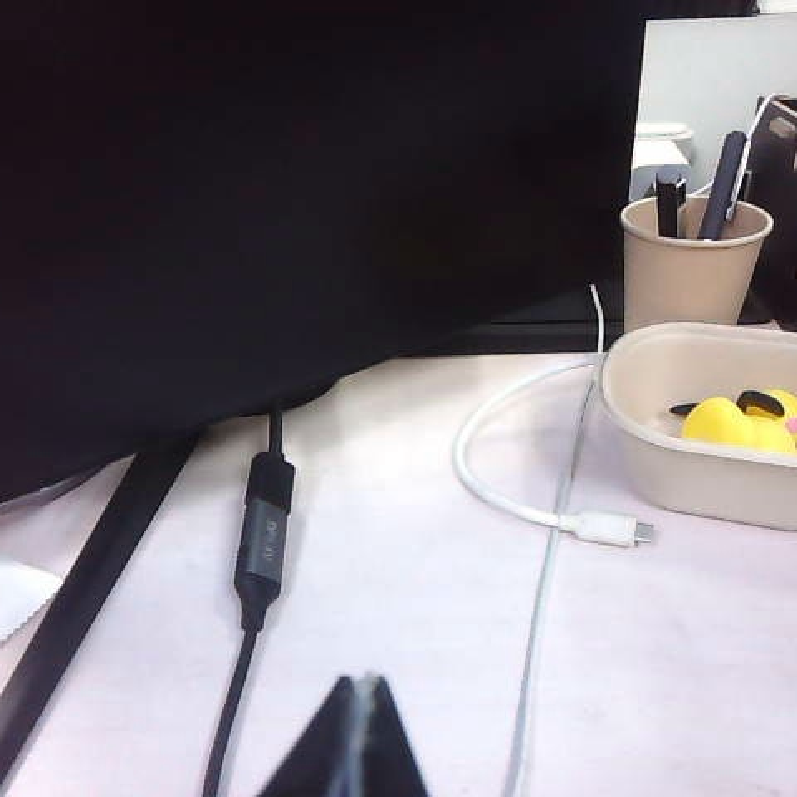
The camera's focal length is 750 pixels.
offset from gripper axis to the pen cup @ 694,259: 5.2 inches to the right, 1.6 inches down.
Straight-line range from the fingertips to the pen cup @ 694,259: 12.8 inches.
